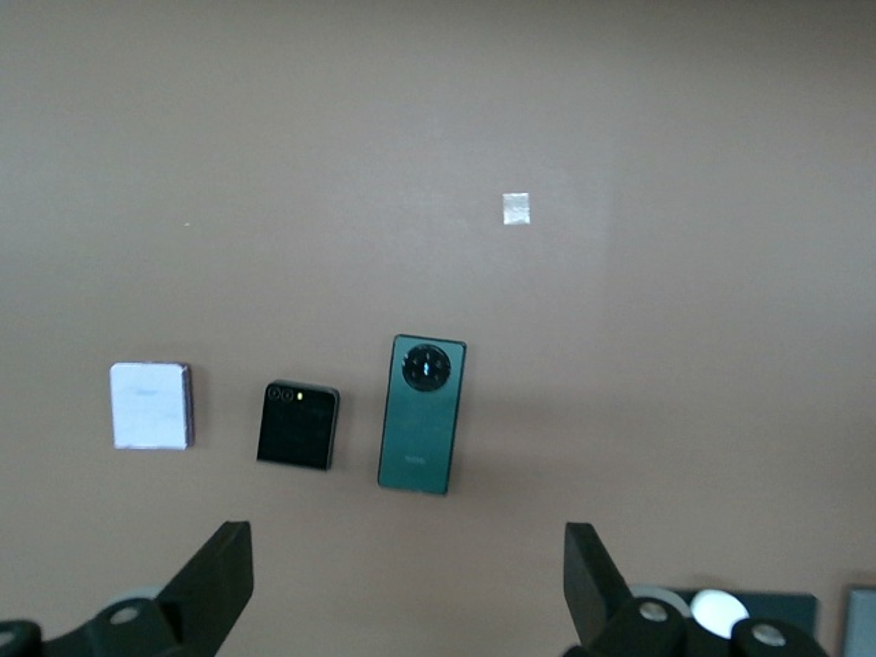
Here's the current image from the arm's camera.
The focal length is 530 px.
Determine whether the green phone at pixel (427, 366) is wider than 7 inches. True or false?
False
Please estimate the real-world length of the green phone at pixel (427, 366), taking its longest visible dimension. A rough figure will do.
Around 6 inches
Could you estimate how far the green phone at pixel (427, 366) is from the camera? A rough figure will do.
Around 21 inches
